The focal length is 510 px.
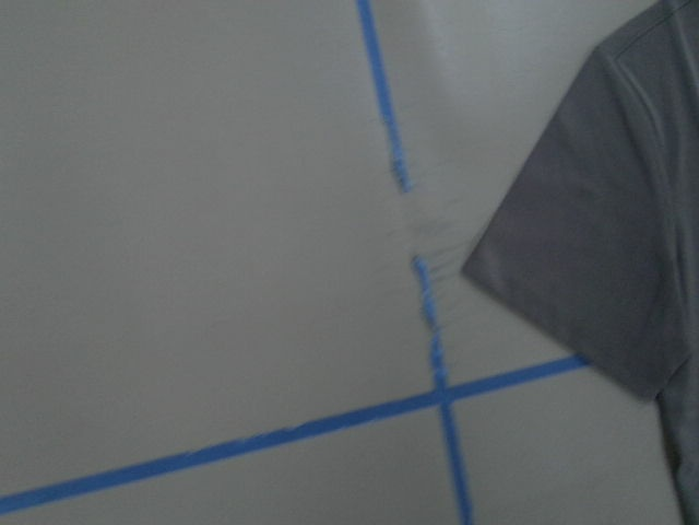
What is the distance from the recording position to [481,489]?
13.77 inches

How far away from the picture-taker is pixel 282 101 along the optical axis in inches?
14.61

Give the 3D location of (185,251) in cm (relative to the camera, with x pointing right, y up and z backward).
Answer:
(-11.2, 1.0, -34.6)

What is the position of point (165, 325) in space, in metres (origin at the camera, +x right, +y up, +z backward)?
(-0.122, -0.040, -0.337)

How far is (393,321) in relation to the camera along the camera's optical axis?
35.8 centimetres

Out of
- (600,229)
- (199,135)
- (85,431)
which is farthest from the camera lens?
(600,229)

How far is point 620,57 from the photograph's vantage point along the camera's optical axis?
1.367 feet

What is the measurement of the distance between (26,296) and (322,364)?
0.648 feet

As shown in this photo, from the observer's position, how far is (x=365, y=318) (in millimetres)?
356

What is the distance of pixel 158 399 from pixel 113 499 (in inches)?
2.58

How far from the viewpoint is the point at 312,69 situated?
378 mm

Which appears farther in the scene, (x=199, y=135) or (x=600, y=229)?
(x=600, y=229)

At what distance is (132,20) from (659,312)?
445mm

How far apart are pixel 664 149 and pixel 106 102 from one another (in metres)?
0.425

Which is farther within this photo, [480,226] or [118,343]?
[480,226]

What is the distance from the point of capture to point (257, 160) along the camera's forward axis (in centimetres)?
36.2

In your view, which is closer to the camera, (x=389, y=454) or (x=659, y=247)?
(x=389, y=454)

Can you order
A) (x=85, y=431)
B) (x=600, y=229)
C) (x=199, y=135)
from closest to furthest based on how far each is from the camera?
(x=85, y=431), (x=199, y=135), (x=600, y=229)

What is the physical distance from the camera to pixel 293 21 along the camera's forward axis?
38.2 cm

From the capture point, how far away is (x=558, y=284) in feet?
1.246

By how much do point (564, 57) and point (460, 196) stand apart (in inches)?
5.92

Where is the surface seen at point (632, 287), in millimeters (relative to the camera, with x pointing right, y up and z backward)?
(216, -17, -388)

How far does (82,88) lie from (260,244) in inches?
6.49
